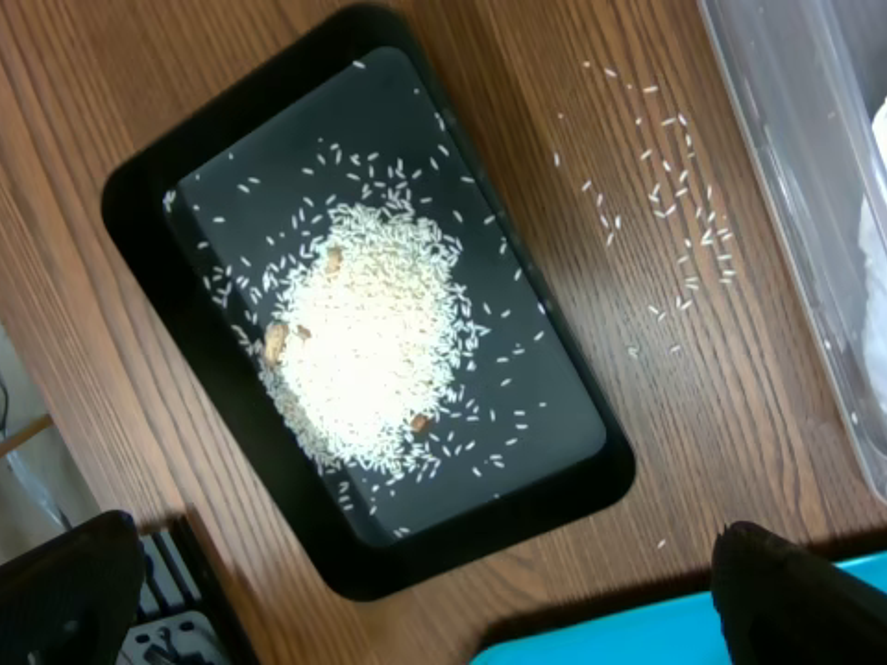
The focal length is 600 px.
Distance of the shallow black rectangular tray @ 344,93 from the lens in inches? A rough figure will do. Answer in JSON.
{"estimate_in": 12}
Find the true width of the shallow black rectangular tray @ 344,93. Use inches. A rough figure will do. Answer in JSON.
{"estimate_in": 8}
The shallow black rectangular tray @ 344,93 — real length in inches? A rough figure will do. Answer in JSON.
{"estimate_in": 11}
